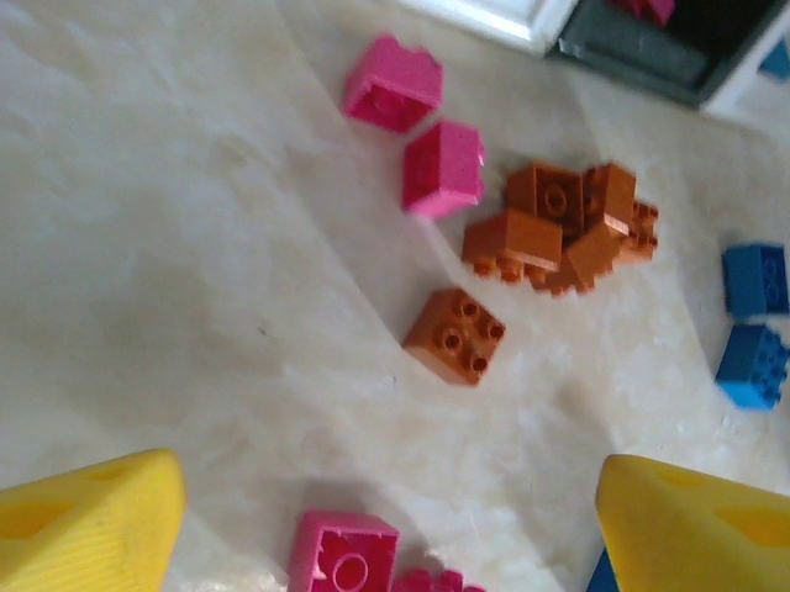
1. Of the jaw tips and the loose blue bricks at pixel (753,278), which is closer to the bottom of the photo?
the jaw tips
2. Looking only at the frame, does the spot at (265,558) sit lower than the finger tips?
yes
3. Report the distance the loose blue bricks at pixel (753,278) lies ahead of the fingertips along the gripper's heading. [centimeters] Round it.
about 21 centimeters
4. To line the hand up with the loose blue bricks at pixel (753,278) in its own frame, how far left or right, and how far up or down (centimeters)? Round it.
right: 23 centimeters; down: 5 centimeters
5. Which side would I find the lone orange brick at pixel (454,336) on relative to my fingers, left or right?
right
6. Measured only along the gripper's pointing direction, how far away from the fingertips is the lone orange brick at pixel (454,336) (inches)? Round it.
about 4 inches
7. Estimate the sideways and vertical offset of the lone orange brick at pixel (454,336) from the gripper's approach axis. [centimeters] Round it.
right: 3 centimeters; down: 3 centimeters
